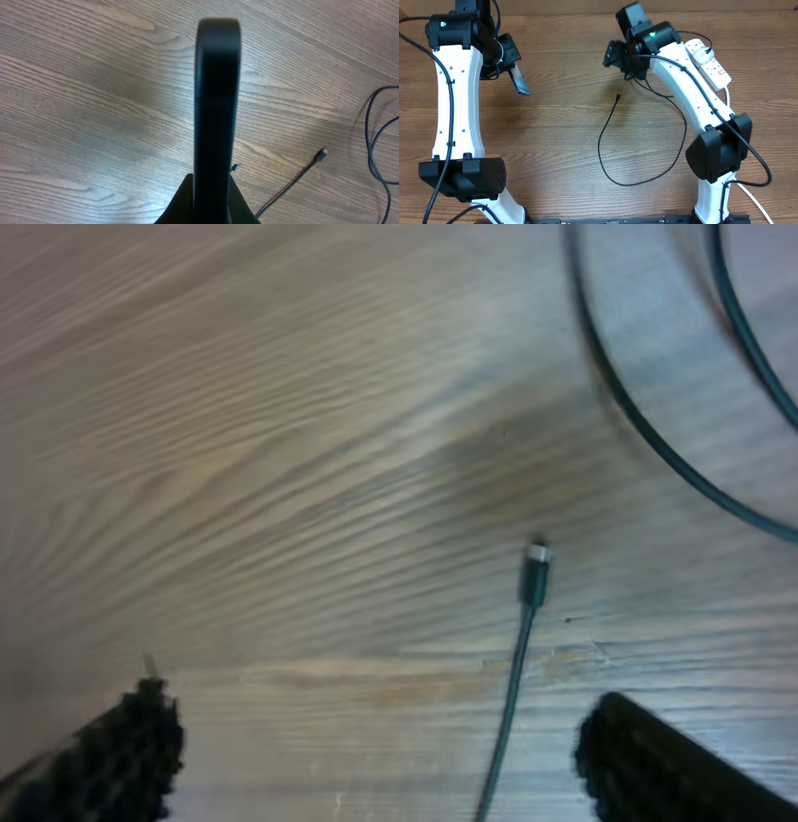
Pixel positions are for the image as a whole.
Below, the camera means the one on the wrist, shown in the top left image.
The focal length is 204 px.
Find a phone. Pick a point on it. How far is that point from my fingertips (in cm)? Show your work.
Where the fingertips would meet: pixel (198, 183), depth ≈ 9.5 cm
Phone: pixel (215, 106), depth ≈ 5.1 cm
Forward = object depth − fingertip depth = 5.1 − 9.5 = -4.4 cm
Right of the fingertips ≈ 0.5 cm
Down from the fingertips ≈ -3.5 cm
Distance = √(forward² + right² + down²) = √((-4.4)² + 0.5² + (-3.5)²) = 5.6 cm
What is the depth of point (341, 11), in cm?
35.4
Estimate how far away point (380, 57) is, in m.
0.381
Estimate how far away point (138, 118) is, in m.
0.330
